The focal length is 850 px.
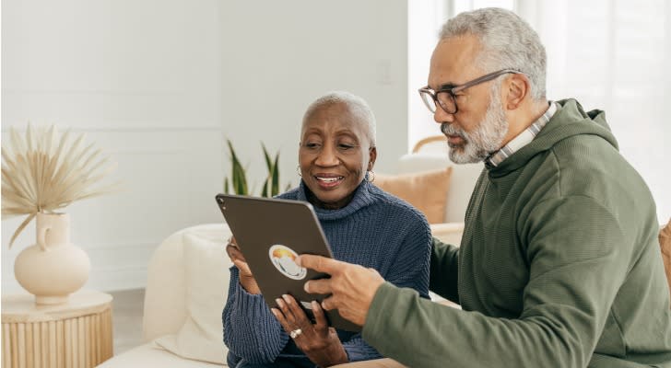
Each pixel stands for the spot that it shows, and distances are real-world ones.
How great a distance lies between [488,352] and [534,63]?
0.54 metres

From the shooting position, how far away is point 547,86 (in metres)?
3.68

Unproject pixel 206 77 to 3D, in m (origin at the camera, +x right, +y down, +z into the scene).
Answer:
(-0.88, -0.73, 5.76)

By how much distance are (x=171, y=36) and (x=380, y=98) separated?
1757 mm

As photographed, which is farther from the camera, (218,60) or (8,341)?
(218,60)

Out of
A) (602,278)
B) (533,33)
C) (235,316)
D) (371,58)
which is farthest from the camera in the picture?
(371,58)

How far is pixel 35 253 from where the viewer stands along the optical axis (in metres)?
2.76

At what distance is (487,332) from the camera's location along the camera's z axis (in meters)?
1.28

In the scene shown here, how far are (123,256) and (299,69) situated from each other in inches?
66.1

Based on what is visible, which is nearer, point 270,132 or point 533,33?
point 533,33

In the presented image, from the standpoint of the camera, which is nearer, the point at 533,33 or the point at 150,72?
the point at 533,33

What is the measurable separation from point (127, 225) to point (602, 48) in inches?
130

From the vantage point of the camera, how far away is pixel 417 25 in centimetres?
450

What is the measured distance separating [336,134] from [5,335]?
1419 mm

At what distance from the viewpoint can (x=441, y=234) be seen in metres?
2.82

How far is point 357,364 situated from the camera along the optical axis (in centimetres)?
160

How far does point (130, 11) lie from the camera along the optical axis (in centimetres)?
544

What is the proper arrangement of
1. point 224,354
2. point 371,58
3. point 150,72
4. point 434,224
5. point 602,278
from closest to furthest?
point 602,278
point 224,354
point 434,224
point 371,58
point 150,72

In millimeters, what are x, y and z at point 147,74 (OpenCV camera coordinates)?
(-1222, -712, 5508)

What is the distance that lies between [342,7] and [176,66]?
1372 millimetres

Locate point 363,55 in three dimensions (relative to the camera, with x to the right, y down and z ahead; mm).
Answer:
(156, -714, 4691)

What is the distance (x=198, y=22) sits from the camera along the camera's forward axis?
5.73 meters

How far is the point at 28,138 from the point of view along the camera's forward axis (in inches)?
108
